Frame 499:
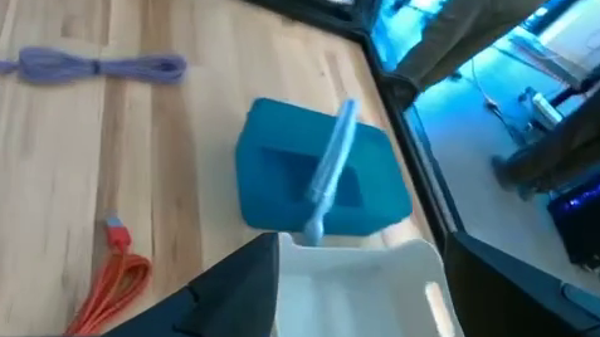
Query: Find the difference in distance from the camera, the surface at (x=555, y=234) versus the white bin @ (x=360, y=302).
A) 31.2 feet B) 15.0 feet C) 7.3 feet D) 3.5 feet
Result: C
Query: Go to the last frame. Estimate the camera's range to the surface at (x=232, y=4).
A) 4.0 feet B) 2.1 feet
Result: B
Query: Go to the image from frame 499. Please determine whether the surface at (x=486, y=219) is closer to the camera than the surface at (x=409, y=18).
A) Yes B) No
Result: A
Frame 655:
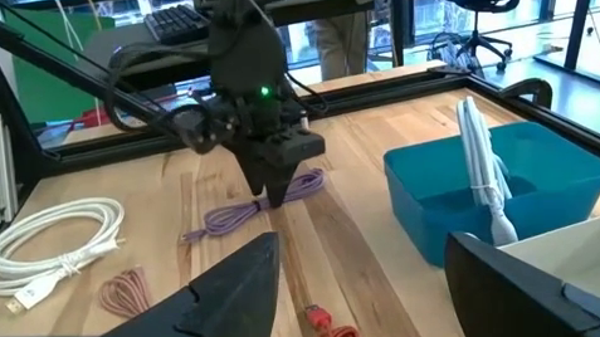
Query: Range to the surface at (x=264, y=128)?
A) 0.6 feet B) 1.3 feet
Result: B
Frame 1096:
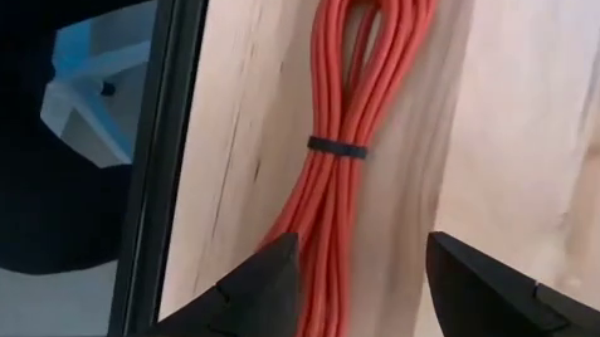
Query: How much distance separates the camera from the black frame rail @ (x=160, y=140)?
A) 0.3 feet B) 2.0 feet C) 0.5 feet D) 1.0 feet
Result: C
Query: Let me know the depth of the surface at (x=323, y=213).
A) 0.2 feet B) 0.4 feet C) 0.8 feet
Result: B
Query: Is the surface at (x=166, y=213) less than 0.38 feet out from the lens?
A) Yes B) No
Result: B
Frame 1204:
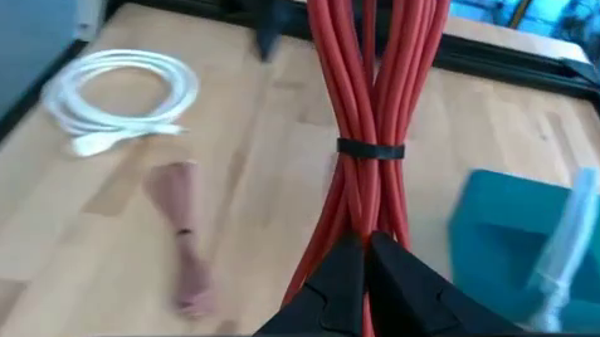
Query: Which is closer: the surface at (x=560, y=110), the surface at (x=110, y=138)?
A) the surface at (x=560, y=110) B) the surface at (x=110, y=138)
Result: B
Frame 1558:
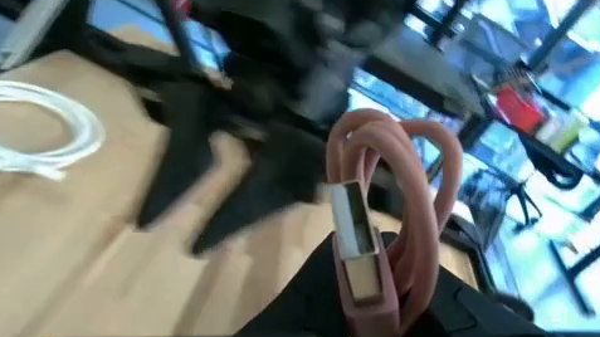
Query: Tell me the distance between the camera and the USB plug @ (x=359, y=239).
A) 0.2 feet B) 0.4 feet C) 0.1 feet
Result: A
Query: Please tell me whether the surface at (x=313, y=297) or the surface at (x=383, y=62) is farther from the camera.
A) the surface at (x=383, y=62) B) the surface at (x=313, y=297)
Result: A
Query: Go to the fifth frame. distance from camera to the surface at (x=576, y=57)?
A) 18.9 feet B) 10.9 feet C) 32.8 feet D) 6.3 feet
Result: B
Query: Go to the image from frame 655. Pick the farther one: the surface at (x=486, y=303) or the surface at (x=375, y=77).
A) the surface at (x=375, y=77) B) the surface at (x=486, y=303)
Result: A
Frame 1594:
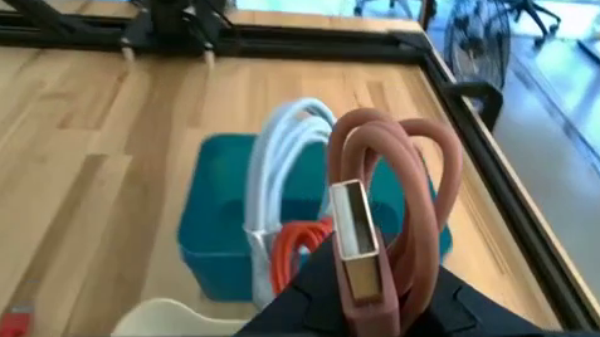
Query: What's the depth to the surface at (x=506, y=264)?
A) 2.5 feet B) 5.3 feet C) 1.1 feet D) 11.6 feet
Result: C
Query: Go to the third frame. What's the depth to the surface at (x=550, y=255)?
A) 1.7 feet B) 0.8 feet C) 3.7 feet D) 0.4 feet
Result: D
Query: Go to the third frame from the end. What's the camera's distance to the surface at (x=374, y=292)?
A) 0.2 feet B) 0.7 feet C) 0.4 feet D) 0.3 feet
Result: D
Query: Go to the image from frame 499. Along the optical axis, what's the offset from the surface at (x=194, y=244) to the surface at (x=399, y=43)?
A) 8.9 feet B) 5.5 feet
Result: A
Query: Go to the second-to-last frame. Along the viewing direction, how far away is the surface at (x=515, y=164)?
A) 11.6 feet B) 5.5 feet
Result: A
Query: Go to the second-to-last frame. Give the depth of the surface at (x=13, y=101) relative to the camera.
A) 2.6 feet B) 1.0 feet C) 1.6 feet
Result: C
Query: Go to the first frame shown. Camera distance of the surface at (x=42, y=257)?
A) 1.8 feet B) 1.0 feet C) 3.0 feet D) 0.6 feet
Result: B
